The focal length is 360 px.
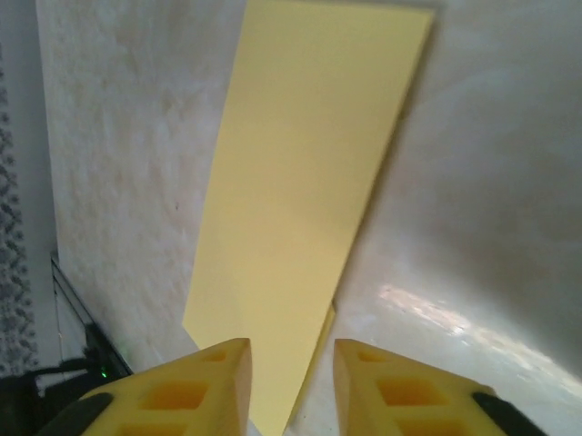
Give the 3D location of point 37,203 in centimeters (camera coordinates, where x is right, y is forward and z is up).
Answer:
(-39.5, 55.2, 2.8)

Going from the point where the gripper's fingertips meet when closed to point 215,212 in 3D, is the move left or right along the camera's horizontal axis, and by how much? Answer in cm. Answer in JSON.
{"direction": "left", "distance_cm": 4.4}

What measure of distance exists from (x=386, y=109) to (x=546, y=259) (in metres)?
0.065

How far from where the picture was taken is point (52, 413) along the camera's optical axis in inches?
13.13

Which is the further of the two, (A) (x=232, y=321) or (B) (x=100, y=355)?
(B) (x=100, y=355)

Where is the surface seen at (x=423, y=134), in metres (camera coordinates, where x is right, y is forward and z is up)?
(0.042, 0.112, 0.027)

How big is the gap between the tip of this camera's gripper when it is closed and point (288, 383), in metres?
0.096

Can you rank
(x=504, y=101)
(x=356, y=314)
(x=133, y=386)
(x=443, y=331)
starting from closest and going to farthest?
(x=133, y=386) → (x=504, y=101) → (x=443, y=331) → (x=356, y=314)

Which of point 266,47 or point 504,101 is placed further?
point 266,47

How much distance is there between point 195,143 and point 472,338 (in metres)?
0.174

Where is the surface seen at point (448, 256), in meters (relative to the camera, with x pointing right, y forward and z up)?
(0.049, 0.112, -0.011)

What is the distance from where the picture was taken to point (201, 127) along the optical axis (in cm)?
20.5

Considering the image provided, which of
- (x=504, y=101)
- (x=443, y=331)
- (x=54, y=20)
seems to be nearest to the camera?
(x=504, y=101)

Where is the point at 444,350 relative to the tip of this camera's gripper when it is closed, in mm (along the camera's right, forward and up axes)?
(50, 23, -7)

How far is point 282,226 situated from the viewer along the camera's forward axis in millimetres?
166

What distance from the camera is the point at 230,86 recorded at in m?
0.180

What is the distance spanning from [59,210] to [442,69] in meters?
0.549

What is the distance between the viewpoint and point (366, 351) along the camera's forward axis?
0.269ft

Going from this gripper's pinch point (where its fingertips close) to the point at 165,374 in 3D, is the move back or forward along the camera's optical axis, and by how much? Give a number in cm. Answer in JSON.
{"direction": "back", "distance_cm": 2.2}

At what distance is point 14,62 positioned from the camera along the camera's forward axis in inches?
19.11

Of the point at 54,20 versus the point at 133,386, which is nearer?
the point at 133,386

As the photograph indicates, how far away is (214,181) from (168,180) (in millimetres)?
57

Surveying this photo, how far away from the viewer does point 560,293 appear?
9.2 cm

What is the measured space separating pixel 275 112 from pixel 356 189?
0.055 metres

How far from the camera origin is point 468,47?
9.9 cm

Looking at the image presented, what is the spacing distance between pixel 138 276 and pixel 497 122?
29.5 centimetres

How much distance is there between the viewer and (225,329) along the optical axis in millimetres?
216
